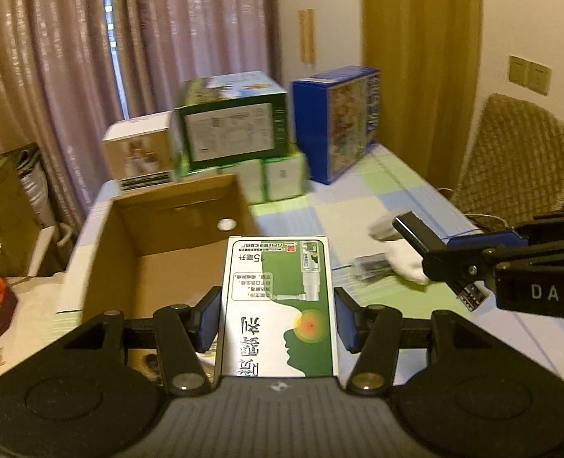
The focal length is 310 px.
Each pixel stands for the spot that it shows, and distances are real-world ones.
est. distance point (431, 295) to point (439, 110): 75.6 cm
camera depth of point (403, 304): 42.0 cm
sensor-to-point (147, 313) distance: 42.1 cm
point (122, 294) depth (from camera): 39.9 cm
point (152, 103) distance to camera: 136.5 cm
